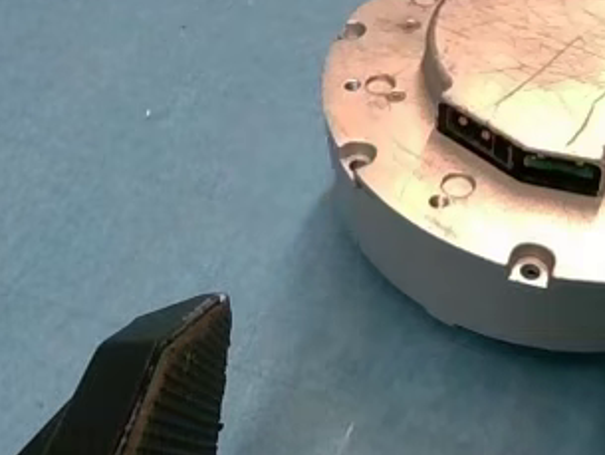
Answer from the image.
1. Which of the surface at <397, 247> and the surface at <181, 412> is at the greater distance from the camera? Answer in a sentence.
I think the surface at <397, 247>.
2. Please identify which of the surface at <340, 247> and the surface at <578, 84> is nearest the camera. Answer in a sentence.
That's the surface at <578, 84>.
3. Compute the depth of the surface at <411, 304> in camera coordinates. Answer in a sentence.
The surface at <411, 304> sits about 14.8 centimetres away.
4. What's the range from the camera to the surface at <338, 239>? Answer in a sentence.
The depth is 16.2 centimetres.
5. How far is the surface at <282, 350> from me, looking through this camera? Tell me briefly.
Around 14.4 centimetres.
